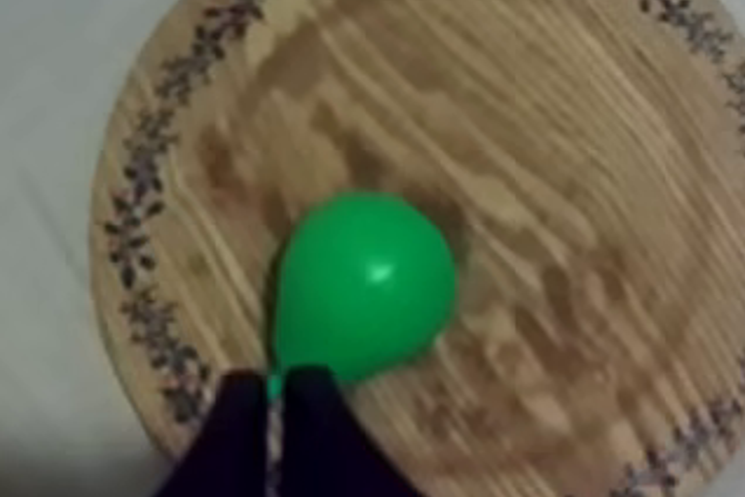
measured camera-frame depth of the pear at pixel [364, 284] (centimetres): 35
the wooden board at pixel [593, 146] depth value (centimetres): 41
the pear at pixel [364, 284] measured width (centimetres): 7
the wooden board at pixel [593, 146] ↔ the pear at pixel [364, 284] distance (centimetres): 14
